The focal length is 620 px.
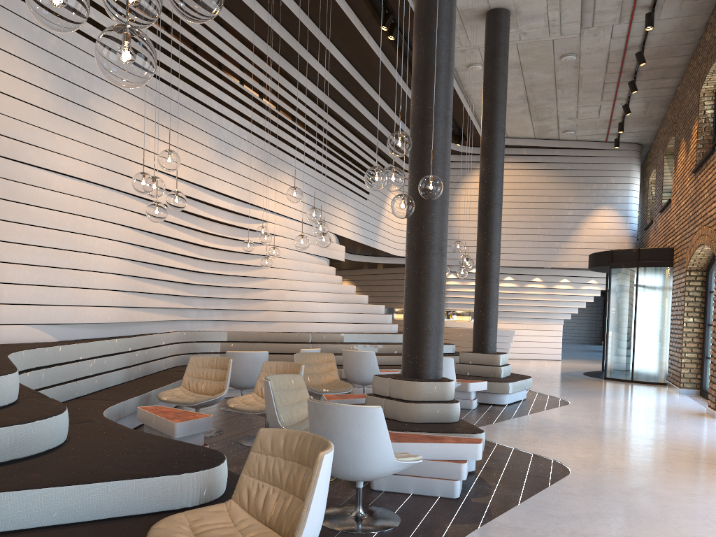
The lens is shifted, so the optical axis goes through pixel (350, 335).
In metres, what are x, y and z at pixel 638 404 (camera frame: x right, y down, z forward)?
(4.44, 1.07, 9.50)

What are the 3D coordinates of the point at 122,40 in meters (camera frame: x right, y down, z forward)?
(-0.62, -0.80, 1.68)

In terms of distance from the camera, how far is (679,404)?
965 cm

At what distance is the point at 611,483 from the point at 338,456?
2.52m

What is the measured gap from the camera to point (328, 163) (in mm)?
12187

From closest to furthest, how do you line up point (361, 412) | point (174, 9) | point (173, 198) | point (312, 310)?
point (174, 9) < point (361, 412) < point (173, 198) < point (312, 310)

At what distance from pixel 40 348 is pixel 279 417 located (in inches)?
86.6

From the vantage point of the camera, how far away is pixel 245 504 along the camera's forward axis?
2.70m

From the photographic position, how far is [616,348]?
1306 cm

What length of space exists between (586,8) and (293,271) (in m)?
6.25

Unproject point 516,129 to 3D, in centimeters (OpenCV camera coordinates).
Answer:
(430, -533, 1600)

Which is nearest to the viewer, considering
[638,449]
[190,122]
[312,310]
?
[638,449]

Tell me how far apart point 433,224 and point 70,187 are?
355 cm

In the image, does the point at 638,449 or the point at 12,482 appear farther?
the point at 638,449

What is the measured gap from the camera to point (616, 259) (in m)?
13.1

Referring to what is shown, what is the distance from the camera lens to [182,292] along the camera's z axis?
881 cm

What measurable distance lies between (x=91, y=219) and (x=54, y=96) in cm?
119

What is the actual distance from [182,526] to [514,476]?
321 cm

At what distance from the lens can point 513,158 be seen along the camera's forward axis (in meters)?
17.1

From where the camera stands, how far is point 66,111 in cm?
592

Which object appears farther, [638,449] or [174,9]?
[638,449]

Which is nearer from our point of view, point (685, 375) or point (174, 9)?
point (174, 9)

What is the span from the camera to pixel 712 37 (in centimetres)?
961
